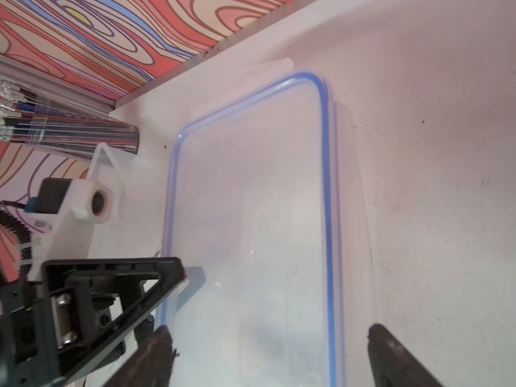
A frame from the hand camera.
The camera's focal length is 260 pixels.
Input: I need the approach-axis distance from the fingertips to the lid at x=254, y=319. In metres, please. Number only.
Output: 0.110
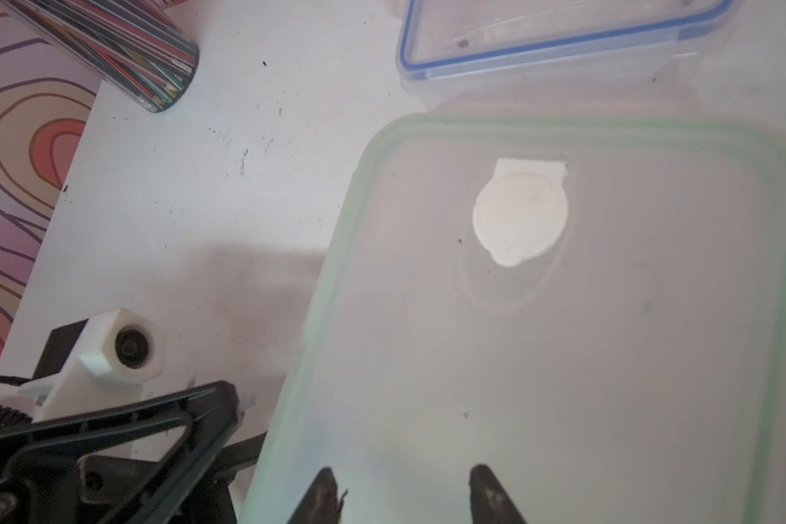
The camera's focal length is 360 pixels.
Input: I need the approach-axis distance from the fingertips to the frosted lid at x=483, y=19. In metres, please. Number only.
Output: 0.213
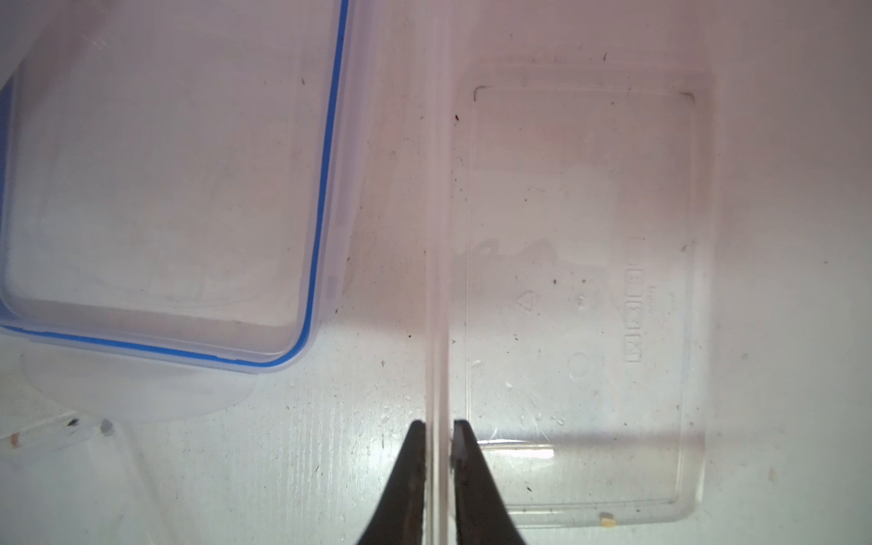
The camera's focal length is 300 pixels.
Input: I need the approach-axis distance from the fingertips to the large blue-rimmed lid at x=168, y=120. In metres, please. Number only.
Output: 0.091
